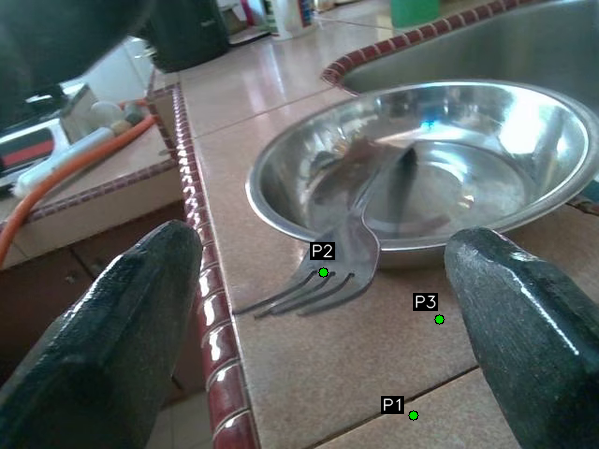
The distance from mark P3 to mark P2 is 5.1 centimetres.
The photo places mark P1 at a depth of 10.7 centimetres.
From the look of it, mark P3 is 13.0 centimetres from the camera.
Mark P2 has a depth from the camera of 16.2 centimetres.
